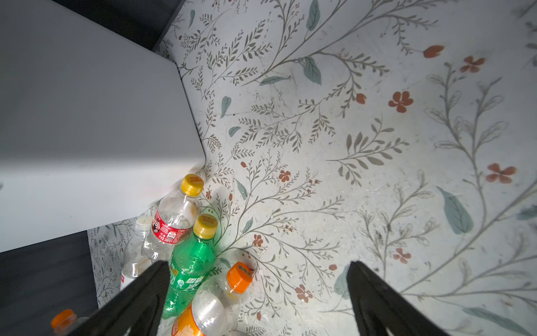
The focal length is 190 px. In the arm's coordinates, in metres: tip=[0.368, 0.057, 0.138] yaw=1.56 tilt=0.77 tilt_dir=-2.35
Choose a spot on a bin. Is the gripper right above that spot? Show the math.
Bin: pixel (86, 116)
Where the gripper would land: (325, 218)
Offset right in the image: about -0.192 m
Offset up in the image: about 0.098 m
Image right, in the arm's axes = (cos(yaw), sin(yaw)) = (cos(1.56), sin(1.56)) = (0.011, 1.000)
Image up, in the arm's axes = (-sin(yaw), cos(yaw)) = (-1.000, 0.011)
Move = offset right * image right + offset up * image up = -0.192 * (0.011, 1.000) + 0.098 * (-1.000, 0.011) = (-0.100, -0.191) m
Target = tip + move = (0.368, 0.057) + (-0.100, -0.191) = (0.268, -0.134) m
Length of the move = sqrt((-0.100)^2 + (-0.191)^2) = 0.216 m
Lined up (within 0.02 m)? 0.216 >= 0.02, so no
